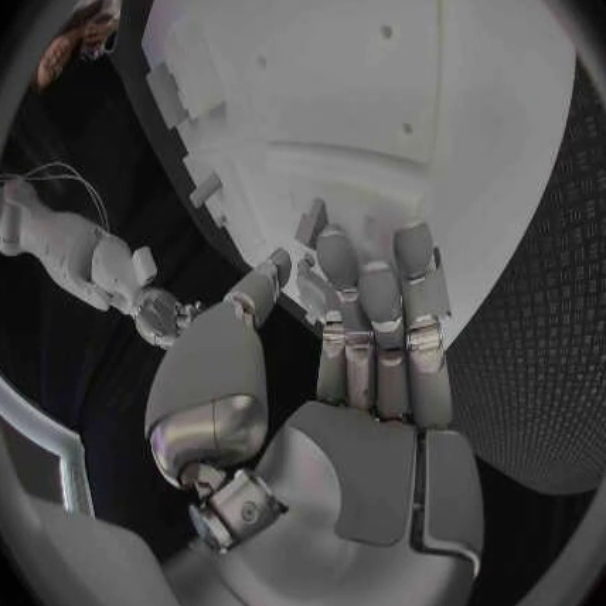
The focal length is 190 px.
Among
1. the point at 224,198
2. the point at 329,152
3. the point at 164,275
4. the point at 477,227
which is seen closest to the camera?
the point at 477,227

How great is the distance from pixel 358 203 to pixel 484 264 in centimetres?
7.5

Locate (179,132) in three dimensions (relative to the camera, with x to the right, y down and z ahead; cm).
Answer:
(-19.3, -20.5, 21.8)

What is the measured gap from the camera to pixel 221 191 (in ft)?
0.698

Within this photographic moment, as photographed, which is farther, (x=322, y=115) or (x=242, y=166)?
(x=242, y=166)

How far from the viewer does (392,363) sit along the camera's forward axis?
0.089 m

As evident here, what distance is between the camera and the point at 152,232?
819 millimetres

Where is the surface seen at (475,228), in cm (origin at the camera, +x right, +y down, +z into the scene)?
(8.1, -2.8, 6.7)

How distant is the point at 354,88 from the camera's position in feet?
0.195

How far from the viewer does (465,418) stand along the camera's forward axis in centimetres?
18.2

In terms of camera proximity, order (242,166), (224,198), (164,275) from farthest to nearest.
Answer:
(164,275) > (224,198) > (242,166)

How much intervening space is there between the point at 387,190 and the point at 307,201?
0.203 feet

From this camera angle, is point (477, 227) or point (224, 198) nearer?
point (477, 227)

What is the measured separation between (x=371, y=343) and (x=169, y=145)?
1.462 ft

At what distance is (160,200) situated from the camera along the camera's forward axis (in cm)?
79.4

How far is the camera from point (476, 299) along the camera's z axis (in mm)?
89

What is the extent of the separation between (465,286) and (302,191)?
0.389ft

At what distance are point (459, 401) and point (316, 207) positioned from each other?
0.230 m

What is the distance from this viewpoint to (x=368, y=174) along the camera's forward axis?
3.57 inches

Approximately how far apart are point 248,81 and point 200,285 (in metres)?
1.109

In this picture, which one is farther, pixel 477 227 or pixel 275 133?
pixel 275 133

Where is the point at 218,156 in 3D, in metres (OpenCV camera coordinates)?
(-0.088, -0.119, 0.167)

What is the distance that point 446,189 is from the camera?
0.067m
